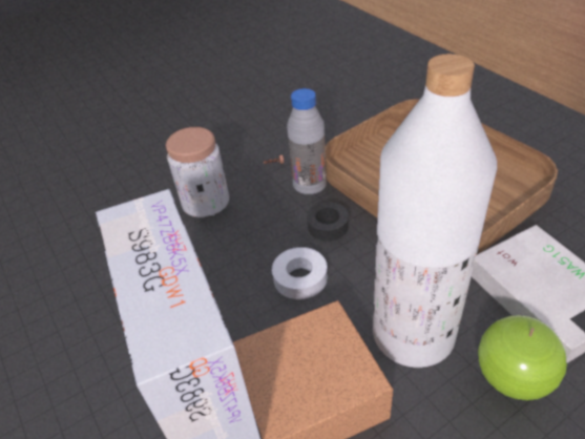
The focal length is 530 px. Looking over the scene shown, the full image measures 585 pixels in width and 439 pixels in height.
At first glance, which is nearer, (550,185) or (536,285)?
(536,285)

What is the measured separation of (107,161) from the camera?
0.840 metres

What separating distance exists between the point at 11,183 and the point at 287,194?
42.7 centimetres

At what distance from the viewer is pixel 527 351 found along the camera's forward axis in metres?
0.460

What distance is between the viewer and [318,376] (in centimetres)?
47.4

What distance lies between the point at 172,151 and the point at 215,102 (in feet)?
1.029

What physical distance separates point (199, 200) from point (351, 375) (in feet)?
1.085

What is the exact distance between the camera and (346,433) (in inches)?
18.84

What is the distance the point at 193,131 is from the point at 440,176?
0.398 metres

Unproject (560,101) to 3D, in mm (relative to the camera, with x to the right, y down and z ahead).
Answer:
(1102, -486, 2141)

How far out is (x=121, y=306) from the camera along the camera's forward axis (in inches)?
14.09

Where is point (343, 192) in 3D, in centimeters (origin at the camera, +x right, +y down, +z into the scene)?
(7.2, -3.8, 73.7)

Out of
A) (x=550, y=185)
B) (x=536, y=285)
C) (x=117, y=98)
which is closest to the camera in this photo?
(x=536, y=285)

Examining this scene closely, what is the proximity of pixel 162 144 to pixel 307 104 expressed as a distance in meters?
0.308

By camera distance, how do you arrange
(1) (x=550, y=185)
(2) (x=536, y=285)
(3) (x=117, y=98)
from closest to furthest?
(2) (x=536, y=285) < (1) (x=550, y=185) < (3) (x=117, y=98)

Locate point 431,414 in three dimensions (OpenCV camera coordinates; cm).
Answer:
(13.2, 18.6, 49.7)

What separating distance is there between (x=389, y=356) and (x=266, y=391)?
145mm

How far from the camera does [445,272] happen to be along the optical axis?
0.433 m

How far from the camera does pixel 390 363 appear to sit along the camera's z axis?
0.540m

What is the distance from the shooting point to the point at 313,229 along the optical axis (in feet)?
2.201

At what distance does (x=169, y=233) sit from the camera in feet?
1.331

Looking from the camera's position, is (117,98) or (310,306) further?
(117,98)
